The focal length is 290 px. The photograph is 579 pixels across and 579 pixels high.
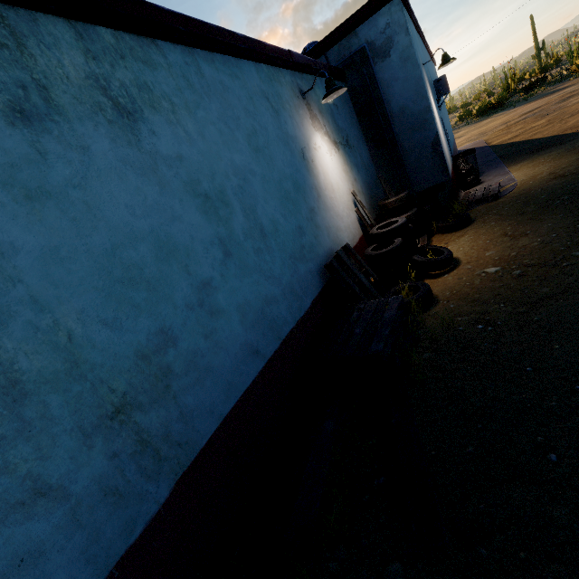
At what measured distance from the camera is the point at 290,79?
4836 millimetres

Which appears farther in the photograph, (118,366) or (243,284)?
(243,284)

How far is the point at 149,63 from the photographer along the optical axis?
2.59m

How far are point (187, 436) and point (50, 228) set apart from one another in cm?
167

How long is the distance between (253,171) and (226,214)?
867 mm

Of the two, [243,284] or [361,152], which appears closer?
[243,284]

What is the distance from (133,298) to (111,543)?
145cm

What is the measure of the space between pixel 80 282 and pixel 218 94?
2.65 metres

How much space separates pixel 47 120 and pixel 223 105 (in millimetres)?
1924

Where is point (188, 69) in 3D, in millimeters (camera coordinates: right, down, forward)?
(-1035, -2261, 2971)

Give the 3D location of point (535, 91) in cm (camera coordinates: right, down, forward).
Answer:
(2594, -2088, 3058)

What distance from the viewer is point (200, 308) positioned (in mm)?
2484

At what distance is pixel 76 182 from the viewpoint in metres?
1.92

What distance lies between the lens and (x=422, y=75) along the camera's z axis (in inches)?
275

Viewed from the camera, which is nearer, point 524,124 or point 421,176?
point 421,176

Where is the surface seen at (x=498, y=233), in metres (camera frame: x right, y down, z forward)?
(3.65, -0.97, 5.05)

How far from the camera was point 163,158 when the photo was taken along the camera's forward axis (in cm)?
250

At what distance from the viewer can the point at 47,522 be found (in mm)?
1482

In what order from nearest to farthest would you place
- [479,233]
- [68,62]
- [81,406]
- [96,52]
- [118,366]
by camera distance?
[81,406]
[118,366]
[68,62]
[96,52]
[479,233]

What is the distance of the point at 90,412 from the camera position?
67.8 inches

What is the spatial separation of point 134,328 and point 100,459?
0.79 meters

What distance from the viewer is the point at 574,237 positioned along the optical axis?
3963 millimetres

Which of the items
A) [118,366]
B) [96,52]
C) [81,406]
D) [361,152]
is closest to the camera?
[81,406]
